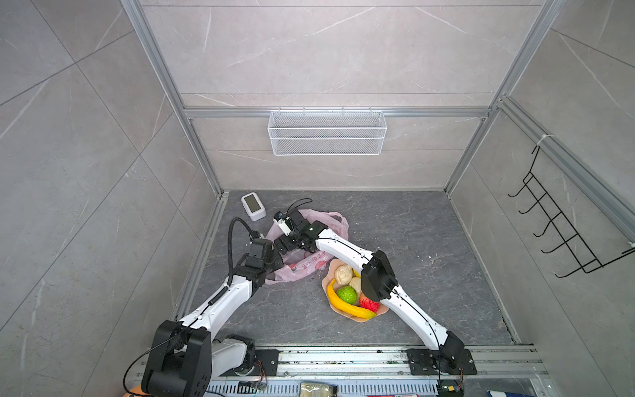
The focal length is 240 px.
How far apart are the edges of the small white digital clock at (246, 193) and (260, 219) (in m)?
0.16
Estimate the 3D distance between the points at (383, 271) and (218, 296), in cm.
42.4
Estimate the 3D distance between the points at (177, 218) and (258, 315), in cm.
47.9
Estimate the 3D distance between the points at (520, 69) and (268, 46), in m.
0.85
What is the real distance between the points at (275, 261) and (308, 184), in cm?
54.9
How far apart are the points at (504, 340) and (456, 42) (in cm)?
98.4
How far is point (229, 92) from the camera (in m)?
0.89
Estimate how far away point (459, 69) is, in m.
0.83
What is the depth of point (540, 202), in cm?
74.3
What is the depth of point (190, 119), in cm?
95.2
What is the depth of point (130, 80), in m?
0.70
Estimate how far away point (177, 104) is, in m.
0.89
